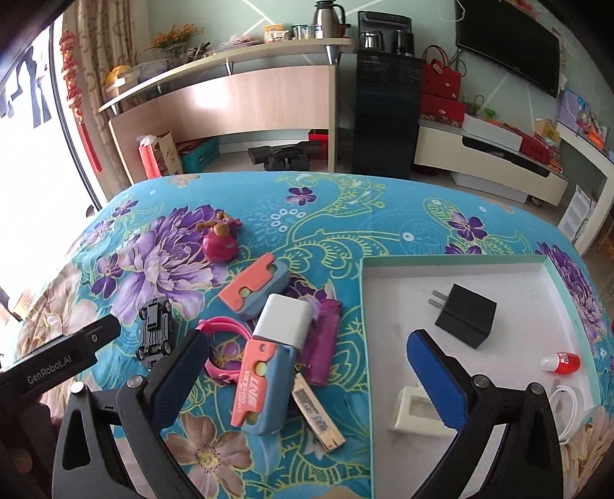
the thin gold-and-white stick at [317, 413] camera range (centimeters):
13.9
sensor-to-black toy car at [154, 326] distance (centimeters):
17.8
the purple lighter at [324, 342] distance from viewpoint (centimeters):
19.0
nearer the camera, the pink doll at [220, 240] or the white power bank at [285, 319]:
white power bank
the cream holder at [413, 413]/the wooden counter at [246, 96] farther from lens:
wooden counter
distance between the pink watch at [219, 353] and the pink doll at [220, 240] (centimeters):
11.8
